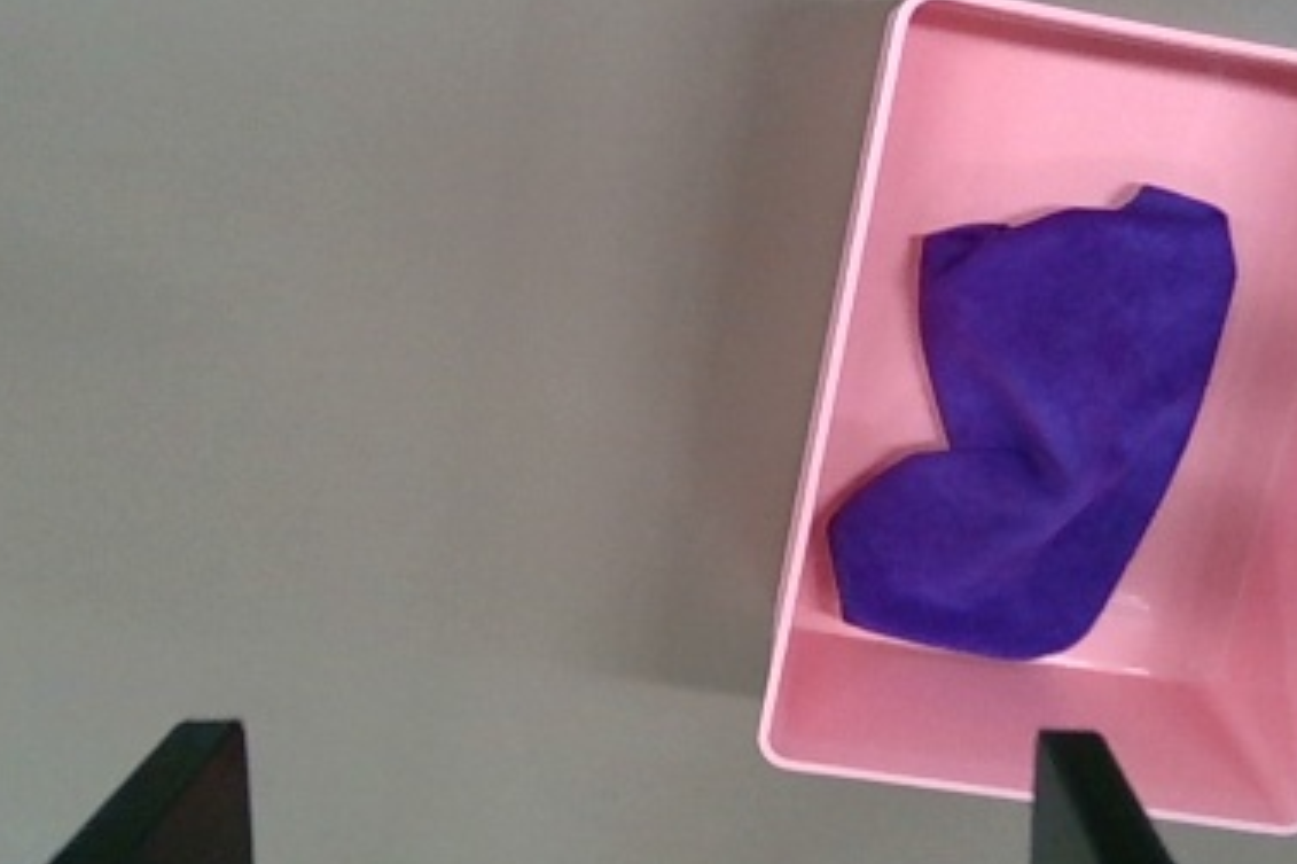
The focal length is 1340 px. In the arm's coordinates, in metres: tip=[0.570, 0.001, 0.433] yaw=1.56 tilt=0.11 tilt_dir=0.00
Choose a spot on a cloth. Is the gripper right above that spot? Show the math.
Cloth: at (1068, 321)
Spot straight below the gripper: (708, 189)
Error right in the image ≈ 0.155 m
Error up in the image ≈ -0.055 m
Image right, in the arm's axes = (cos(yaw), sin(yaw)) = (cos(1.56), sin(1.56)) = (0.011, 1.000)
Image up, in the arm's axes = (-sin(yaw), cos(yaw)) = (-1.000, 0.011)
Move = error right · image right + error up · image up = 0.155 · (0.011, 1.000) + (-0.055) · (-1.000, 0.011) = (0.057, 0.154) m
New position = tip + move = (0.570, 0.001) + (0.057, 0.154) = (0.627, 0.155) m
Distance to move = √(0.057² + 0.154²) = 0.164 m
Lined up (within 0.02 m)? 0.164 ≥ 0.02, so no
